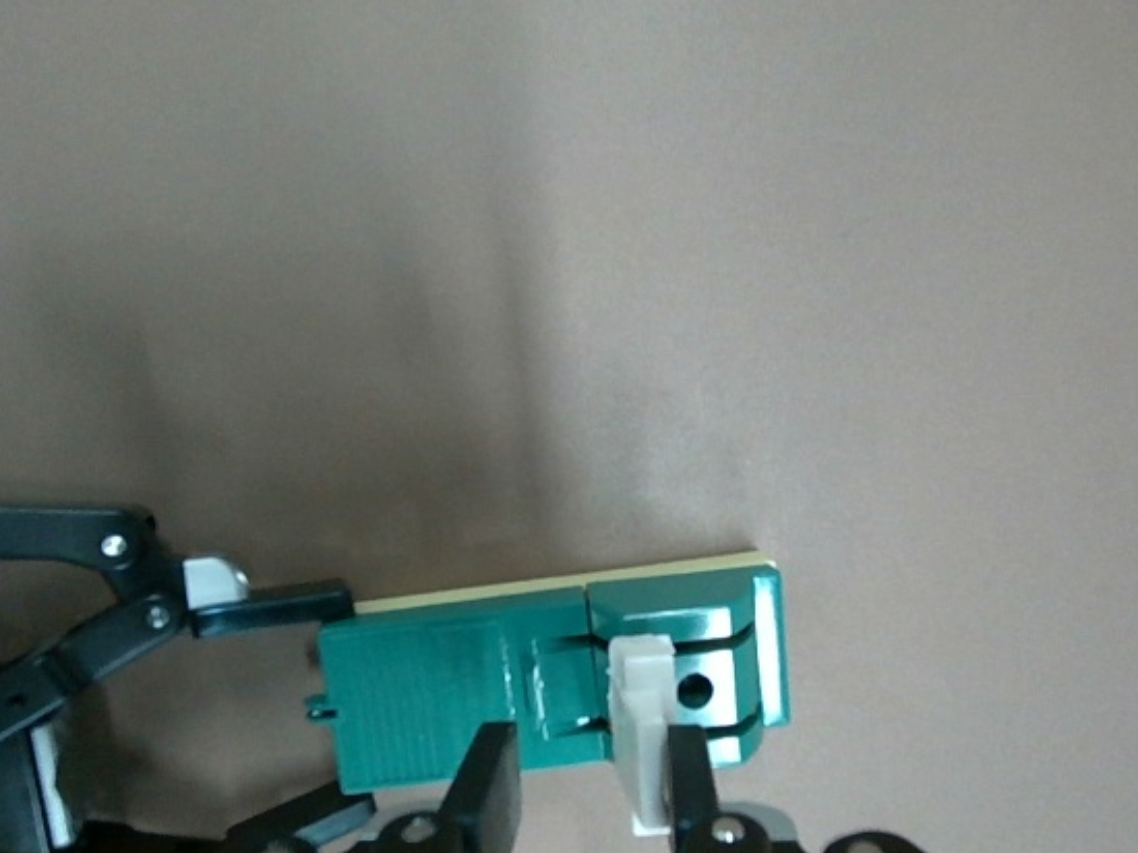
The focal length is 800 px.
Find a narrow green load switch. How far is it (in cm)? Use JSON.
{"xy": [421, 669], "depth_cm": 20.2}
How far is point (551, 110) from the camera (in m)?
0.222
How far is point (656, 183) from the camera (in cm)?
22.7
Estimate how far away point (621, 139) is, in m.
0.225
